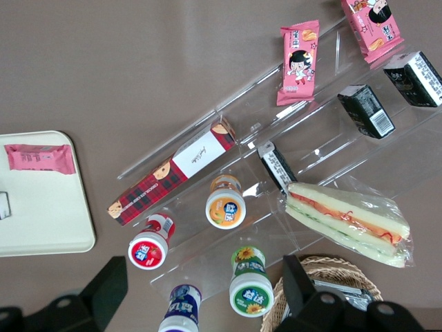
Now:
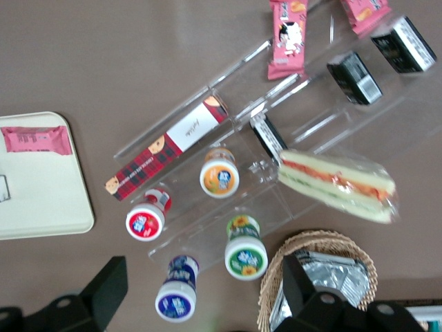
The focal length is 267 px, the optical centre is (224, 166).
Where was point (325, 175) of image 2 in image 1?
[335, 213]
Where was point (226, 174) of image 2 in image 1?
[232, 206]
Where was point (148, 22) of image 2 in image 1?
[156, 44]
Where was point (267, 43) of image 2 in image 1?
[277, 68]
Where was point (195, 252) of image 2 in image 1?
[198, 281]
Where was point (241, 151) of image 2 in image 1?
[247, 178]
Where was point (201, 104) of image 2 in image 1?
[208, 130]
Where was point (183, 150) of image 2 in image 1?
[188, 177]
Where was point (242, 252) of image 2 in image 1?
[248, 291]
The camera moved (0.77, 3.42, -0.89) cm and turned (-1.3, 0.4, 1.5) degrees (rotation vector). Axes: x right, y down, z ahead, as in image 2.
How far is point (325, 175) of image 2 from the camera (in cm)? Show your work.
In image 1: (335, 213)
Lens distortion: small
Corrected for the turn = (335, 213) rotated by (1.3, -0.4, -1.5) degrees = (334, 204)
Shift in y = 204 - 175 = 29 px
Pixels from centre = 204 - 166 = 38 px
Depth = (focal length * move down - pixels from centre * move ahead) / shift = (267 * 3.42 - 38 * (-0.89)) / 29 = (913.14 - (-33.82)) / 29 = 946.96 / 29 = 32.7 cm
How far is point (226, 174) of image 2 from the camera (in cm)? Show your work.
In image 1: (232, 206)
Lens distortion: small
Corrected for the turn = (232, 206) rotated by (1.3, -0.4, -1.5) degrees = (231, 200)
Shift in y = 200 - 174 = 26 px
Pixels from centre = 200 - 166 = 34 px
Depth = (focal length * move down - pixels from centre * move ahead) / shift = (267 * 3.42 - 34 * (-0.89)) / 26 = (913.14 - (-30.26)) / 26 = 943.4 / 26 = 36.3 cm
